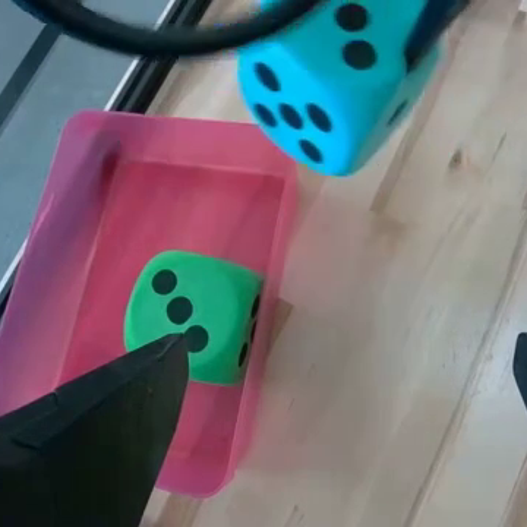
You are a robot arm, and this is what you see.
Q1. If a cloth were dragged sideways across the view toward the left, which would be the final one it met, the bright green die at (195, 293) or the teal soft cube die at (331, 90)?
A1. the bright green die

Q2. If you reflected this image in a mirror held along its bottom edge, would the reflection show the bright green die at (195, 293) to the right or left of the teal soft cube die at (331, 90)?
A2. left

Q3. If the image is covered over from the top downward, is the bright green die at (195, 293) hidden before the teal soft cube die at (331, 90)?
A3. no

